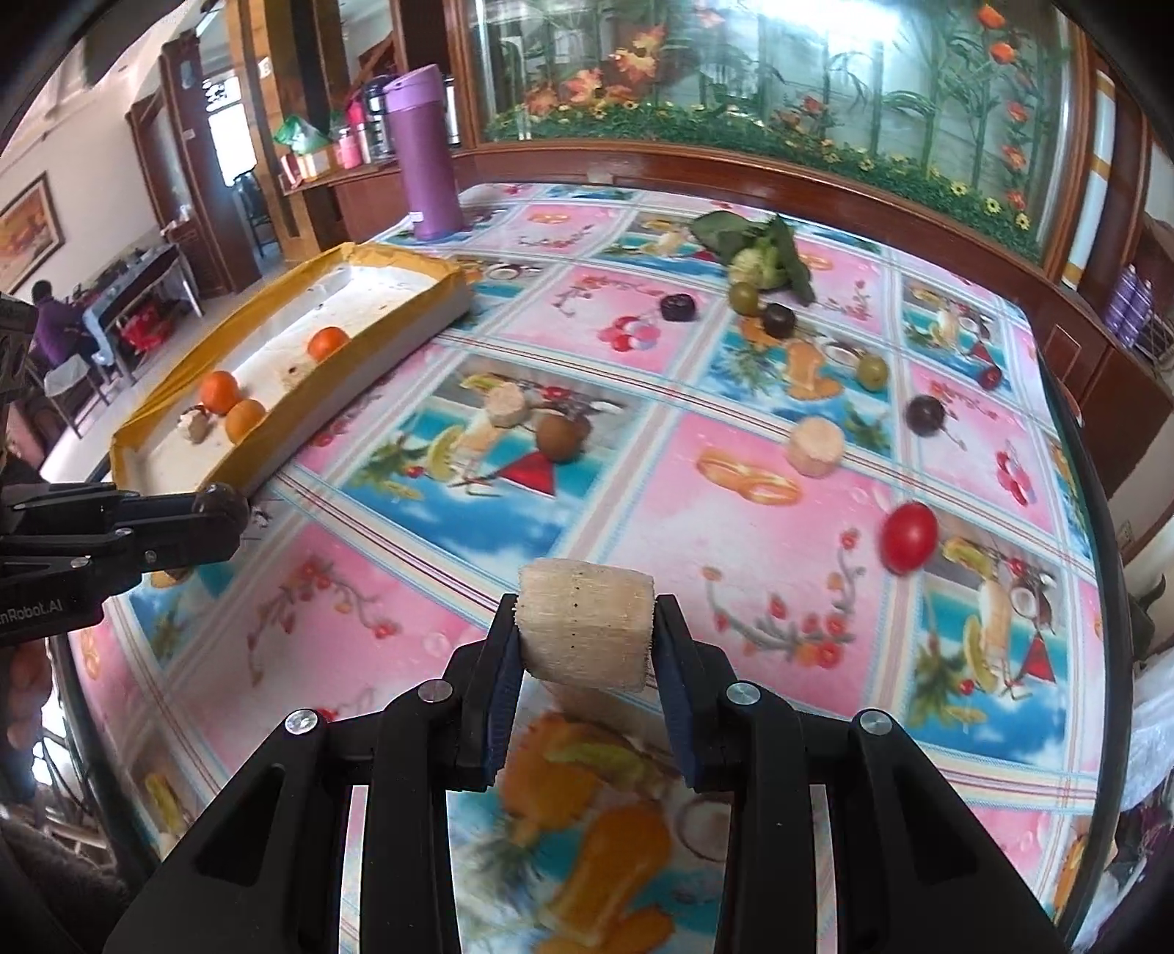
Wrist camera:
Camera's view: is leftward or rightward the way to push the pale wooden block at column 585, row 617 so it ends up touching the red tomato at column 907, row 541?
Rightward.
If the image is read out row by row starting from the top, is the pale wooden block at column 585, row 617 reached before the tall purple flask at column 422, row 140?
No.
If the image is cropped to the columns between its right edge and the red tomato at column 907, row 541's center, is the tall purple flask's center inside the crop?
No.
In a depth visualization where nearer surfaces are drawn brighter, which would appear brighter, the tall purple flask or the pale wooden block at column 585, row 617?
The pale wooden block.
